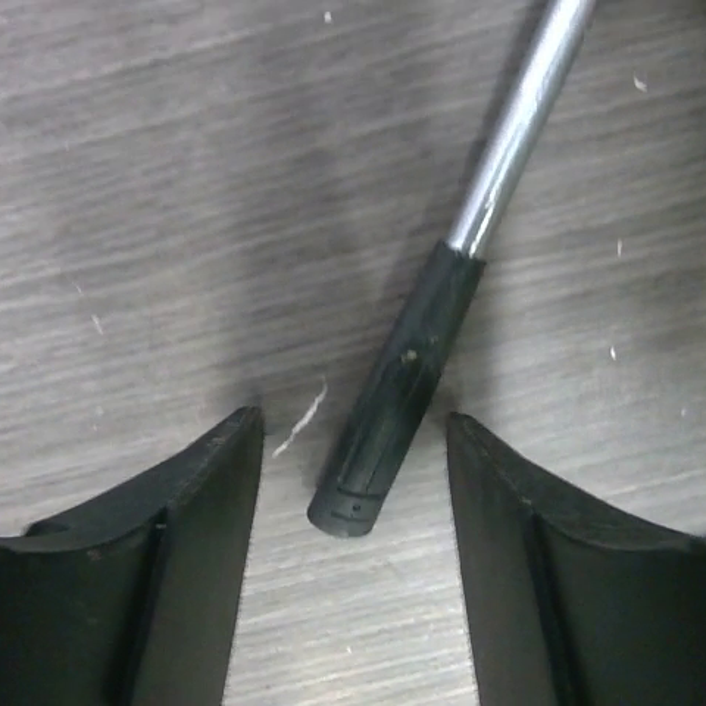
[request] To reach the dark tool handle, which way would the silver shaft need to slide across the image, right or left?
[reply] left
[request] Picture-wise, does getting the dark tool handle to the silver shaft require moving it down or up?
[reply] up
